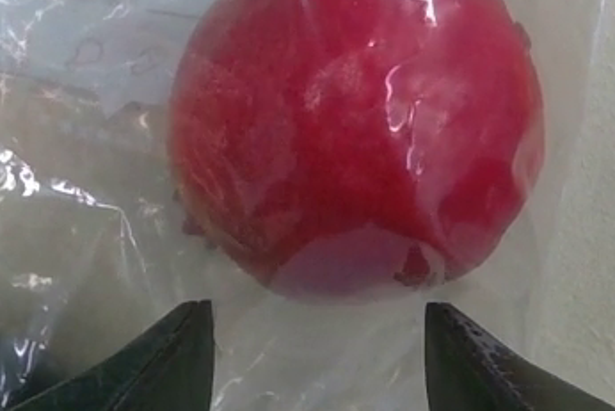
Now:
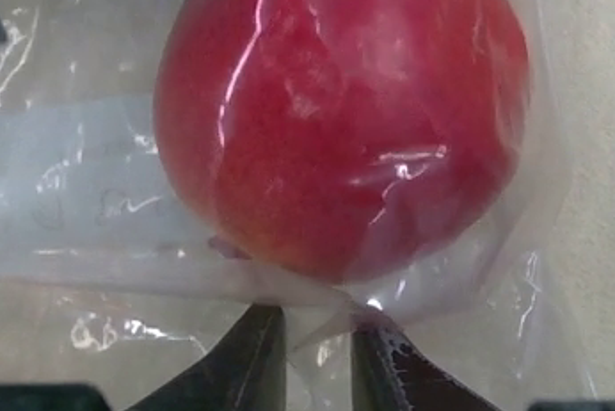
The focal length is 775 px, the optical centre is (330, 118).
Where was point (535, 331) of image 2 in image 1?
[538, 199]
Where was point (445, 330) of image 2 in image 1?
hidden
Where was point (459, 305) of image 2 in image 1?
hidden
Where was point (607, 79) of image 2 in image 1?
out of view
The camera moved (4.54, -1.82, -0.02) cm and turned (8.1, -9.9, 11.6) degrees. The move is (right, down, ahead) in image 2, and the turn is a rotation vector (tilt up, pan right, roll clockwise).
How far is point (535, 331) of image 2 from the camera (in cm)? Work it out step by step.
Match in image 1: (538, 199)
Lens distortion: small
With the camera's turn undone = (538, 199) rotated by (-8.1, 9.9, -11.6) degrees = (721, 259)
Disparity in x = 721 - 535 = 186 px
Pixels from centre = 721 - 330 = 391 px
Depth = (focal length * move right - pixels from centre * move ahead) / disparity = (775 * 4.54 - 391 * (-0.02)) / 186 = (3518.5 - (-7.82)) / 186 = 3526.32 / 186 = 19.0 cm
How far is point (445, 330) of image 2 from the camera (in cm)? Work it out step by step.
Match in image 1: hidden, so can't triangulate
Depth by eye ~ 18.8 cm
